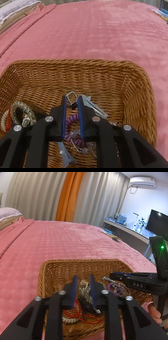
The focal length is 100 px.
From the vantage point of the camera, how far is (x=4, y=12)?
473 millimetres

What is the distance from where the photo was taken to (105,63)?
6.12 inches

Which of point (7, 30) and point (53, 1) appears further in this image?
point (53, 1)

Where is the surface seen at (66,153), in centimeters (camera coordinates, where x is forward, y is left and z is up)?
(11.6, 2.1, -9.7)

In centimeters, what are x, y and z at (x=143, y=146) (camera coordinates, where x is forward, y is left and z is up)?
(5.2, -4.3, -4.4)

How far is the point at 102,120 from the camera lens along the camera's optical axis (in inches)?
3.29

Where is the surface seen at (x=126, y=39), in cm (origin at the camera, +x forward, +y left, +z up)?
(28.9, -14.4, 13.9)

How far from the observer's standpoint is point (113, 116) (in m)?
0.156

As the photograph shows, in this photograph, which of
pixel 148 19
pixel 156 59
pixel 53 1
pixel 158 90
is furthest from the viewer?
pixel 53 1

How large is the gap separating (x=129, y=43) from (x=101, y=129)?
0.284 m

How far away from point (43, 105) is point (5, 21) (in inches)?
30.45

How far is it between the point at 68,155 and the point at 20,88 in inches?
7.41

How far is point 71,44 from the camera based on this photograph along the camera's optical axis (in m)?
0.306

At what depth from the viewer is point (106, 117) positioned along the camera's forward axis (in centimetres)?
14.9

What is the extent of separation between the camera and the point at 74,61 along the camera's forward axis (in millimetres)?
165

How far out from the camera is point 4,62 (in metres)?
0.309

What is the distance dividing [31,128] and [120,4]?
99.5 centimetres

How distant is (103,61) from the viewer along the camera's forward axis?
0.522 feet

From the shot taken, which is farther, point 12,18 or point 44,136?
point 12,18

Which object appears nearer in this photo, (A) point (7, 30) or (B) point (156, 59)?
(B) point (156, 59)

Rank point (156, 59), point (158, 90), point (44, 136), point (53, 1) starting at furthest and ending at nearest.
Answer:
point (53, 1) → point (156, 59) → point (158, 90) → point (44, 136)

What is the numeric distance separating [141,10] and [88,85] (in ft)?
2.490

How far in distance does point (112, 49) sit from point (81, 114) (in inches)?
8.92
